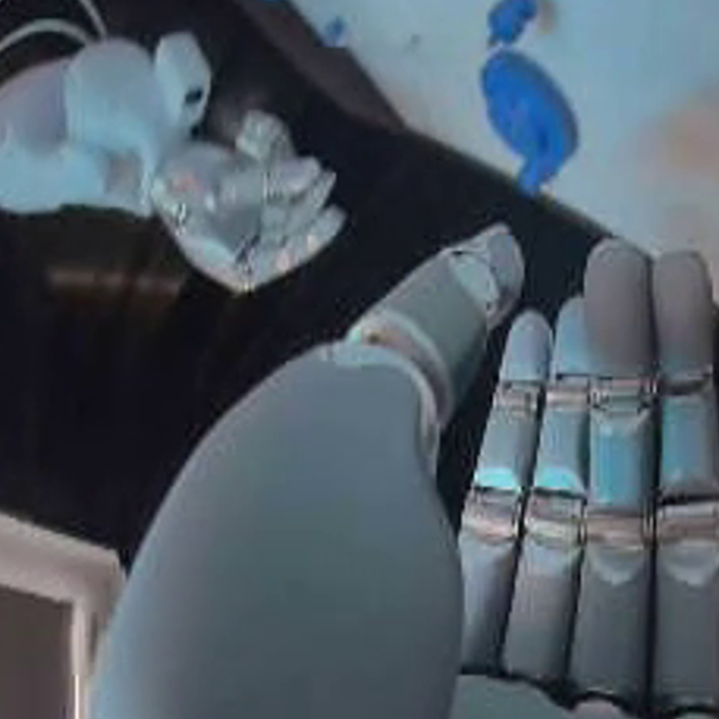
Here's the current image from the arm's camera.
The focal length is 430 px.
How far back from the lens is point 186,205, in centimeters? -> Roughly 29.2 cm from the viewpoint.
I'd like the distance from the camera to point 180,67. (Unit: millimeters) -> That's 288 mm.
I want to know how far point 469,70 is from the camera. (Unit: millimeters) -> Close to 223 mm.
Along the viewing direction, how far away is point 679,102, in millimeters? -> Approximately 111 mm.
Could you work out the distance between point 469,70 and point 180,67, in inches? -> Close to 8.3 in.
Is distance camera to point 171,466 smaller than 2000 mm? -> yes
